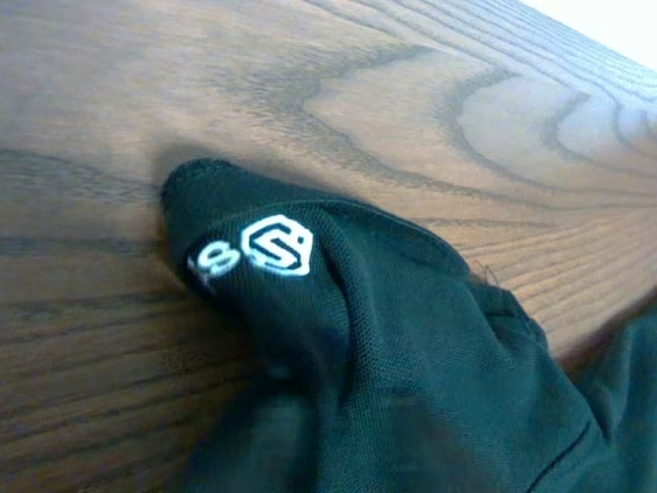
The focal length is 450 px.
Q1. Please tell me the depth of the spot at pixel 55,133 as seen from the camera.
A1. Roughly 11 cm

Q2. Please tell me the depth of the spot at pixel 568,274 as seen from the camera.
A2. Roughly 24 cm

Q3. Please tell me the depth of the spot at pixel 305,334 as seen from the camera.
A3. Roughly 10 cm

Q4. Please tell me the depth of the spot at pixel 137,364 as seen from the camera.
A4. Roughly 10 cm

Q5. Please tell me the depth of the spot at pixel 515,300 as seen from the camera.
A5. Roughly 19 cm

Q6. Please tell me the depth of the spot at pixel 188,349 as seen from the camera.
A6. Roughly 11 cm

